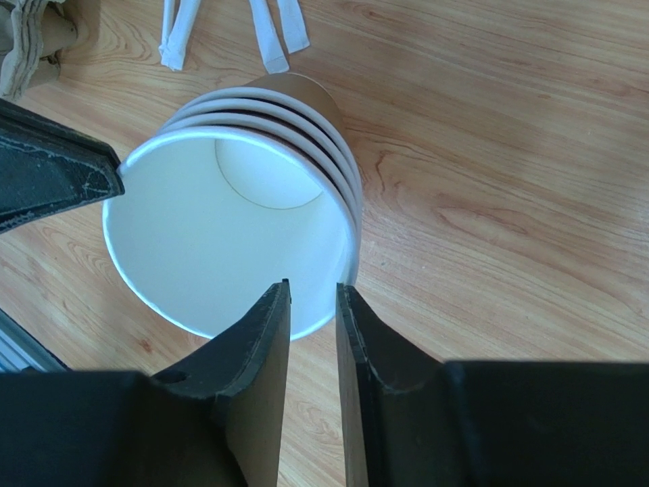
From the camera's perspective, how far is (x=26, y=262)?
49.2 centimetres

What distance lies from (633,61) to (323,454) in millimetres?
317

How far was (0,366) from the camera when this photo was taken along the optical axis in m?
0.597

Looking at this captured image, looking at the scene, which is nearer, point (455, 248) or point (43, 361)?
point (455, 248)

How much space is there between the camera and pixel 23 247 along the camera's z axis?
0.488 meters

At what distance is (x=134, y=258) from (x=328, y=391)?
20.4cm

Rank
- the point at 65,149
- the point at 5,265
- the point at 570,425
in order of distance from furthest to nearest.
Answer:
the point at 5,265, the point at 65,149, the point at 570,425

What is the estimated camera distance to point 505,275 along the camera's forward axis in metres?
0.238

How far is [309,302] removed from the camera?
0.173 metres

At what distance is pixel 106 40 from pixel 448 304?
1.055 feet

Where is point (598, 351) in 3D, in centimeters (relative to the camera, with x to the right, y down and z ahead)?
(14.1, 5.5, 22.6)

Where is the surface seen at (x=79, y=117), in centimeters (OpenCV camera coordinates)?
(-21.6, -11.1, 37.7)

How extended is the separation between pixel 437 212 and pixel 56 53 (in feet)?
1.154

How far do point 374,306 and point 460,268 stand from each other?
0.203 feet

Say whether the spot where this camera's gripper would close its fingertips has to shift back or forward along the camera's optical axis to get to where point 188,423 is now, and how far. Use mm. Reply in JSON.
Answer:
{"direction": "back", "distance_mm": 103}

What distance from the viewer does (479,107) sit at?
0.726 ft

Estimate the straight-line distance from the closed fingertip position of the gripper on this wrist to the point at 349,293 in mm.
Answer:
24

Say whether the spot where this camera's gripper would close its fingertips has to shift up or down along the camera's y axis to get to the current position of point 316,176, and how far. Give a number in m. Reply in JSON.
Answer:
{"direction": "up", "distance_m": 0.037}

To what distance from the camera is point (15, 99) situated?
1.099ft

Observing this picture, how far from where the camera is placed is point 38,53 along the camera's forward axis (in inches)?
12.28

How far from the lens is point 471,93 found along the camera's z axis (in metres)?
0.222

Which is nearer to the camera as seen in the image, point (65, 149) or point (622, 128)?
point (65, 149)

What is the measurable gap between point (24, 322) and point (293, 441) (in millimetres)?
402

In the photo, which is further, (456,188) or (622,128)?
(456,188)

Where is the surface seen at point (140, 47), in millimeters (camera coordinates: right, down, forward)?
(-137, -146, 320)

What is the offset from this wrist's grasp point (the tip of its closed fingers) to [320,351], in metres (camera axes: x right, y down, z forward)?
(0.002, 0.061, 0.166)

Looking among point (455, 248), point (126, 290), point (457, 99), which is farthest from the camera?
point (126, 290)
